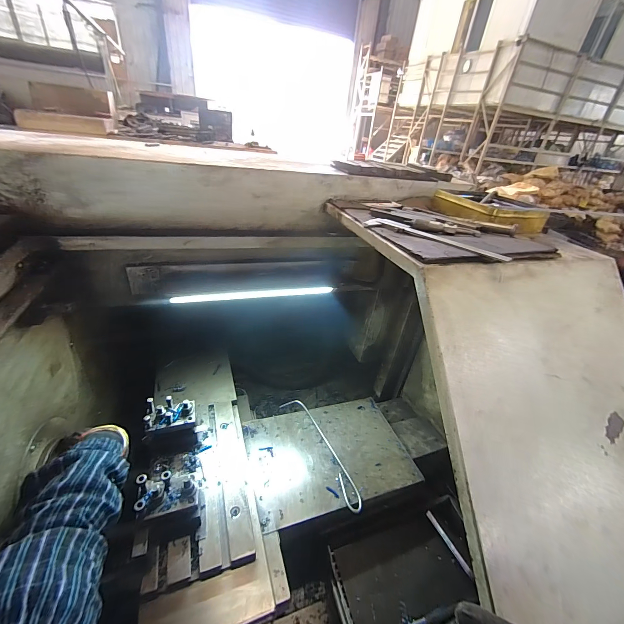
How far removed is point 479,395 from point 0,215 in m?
0.77

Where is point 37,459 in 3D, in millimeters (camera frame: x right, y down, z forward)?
(-459, 245, 496)

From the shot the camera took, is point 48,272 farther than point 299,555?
No

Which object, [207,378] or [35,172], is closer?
[35,172]

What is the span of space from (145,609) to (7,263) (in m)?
0.57

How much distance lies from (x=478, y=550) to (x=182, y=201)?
2.253 ft

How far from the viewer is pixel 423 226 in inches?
20.26

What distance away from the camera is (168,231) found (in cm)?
59.3

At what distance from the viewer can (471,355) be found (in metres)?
0.37

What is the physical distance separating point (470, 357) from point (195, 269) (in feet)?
1.89

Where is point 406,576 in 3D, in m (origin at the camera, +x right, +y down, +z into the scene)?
(0.221, 0.618, 0.696)

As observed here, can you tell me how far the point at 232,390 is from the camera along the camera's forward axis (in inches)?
33.14

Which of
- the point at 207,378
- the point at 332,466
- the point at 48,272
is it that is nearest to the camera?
the point at 48,272

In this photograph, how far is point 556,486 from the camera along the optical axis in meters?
0.38

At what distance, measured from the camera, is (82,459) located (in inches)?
15.40

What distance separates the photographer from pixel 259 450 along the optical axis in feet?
2.58

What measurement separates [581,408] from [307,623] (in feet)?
2.51

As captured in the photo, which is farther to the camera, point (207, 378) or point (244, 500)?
point (207, 378)

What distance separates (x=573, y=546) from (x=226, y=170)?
0.77 m

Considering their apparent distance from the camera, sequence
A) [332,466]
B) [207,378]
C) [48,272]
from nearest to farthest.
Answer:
[48,272], [332,466], [207,378]

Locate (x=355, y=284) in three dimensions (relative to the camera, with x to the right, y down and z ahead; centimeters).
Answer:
(12.5, -7.7, 84.5)

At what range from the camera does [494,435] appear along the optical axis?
0.36 metres

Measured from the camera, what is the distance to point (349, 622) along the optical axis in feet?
2.02
